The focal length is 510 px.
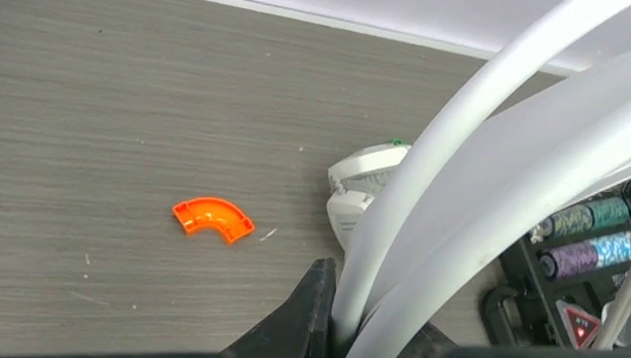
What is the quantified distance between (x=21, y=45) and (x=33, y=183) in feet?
0.57

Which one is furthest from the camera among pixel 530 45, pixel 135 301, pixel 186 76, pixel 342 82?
pixel 342 82

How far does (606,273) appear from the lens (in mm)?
636

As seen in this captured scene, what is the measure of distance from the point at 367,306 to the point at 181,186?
0.52 m

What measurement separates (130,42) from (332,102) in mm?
260

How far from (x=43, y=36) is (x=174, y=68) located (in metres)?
0.15

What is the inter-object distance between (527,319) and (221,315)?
371 millimetres

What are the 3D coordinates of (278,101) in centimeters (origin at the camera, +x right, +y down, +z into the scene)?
(-4.6, -9.9, 67.8)

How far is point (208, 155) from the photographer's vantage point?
0.61 meters

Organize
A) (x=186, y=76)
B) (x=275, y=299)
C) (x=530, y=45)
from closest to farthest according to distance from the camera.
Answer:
(x=530, y=45)
(x=275, y=299)
(x=186, y=76)

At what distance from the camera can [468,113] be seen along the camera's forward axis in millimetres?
83

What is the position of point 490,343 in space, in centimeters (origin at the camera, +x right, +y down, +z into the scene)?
(21.7, 20.3, 60.4)

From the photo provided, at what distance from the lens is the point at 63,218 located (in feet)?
1.76

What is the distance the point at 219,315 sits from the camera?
53.5 cm

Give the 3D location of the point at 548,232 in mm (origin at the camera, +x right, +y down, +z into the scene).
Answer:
(300, 69, 631)

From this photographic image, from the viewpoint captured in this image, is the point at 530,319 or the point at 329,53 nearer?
the point at 530,319

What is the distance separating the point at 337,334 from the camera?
98 mm

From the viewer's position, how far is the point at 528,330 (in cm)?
60.5

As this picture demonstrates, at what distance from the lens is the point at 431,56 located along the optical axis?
0.80m

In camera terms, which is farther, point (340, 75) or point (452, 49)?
point (452, 49)

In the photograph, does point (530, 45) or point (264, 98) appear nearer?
point (530, 45)

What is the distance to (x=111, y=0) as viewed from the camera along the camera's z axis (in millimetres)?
675

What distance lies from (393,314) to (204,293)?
489 millimetres
